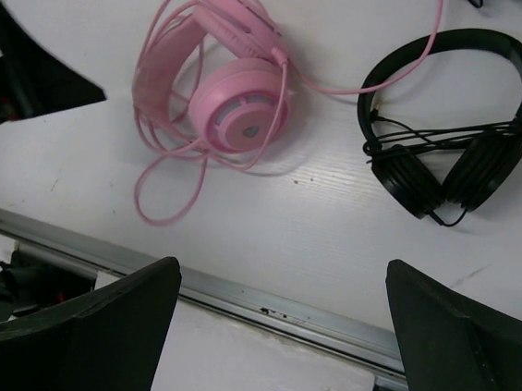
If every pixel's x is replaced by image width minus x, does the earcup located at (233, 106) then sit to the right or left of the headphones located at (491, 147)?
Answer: Right
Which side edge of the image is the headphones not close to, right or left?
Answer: Left
